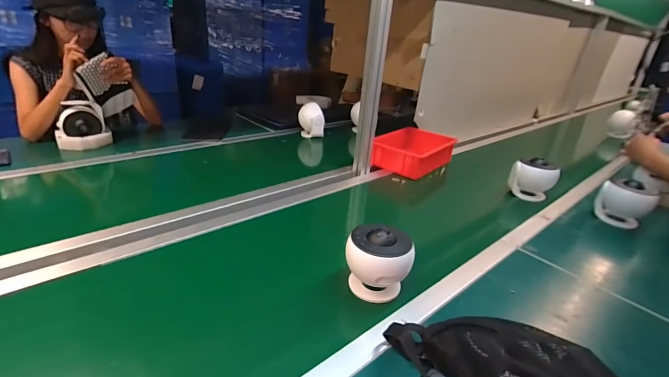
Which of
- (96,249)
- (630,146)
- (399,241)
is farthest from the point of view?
(630,146)

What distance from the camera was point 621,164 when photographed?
1585mm

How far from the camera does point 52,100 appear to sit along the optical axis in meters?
1.13

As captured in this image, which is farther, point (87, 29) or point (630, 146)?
point (630, 146)

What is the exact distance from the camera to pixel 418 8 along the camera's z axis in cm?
124.6

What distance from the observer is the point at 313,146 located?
146.8cm

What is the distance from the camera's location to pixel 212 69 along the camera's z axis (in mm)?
2679

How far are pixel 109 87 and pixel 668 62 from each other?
1880 mm

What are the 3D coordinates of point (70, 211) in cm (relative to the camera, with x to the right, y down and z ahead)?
(-119.0, 10.6, 158.3)

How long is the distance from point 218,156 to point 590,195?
1.45 m

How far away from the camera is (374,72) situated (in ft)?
3.28

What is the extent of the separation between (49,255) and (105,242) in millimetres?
86

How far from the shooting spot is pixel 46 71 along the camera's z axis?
4.043 ft

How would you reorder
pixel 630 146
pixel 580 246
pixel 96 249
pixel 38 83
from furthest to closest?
pixel 630 146
pixel 38 83
pixel 580 246
pixel 96 249

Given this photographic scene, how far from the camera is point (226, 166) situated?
1.64m

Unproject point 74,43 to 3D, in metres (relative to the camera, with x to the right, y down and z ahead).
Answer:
(-0.810, -0.453, 1.094)

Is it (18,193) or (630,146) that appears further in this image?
(18,193)

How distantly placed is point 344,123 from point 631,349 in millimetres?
1237

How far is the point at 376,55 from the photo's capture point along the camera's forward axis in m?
0.98

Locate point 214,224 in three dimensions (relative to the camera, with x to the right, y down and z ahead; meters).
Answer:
(-0.272, 0.082, 0.799)

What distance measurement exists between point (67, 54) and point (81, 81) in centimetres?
8.4

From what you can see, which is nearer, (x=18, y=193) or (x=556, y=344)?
(x=556, y=344)

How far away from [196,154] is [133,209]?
13.74 inches
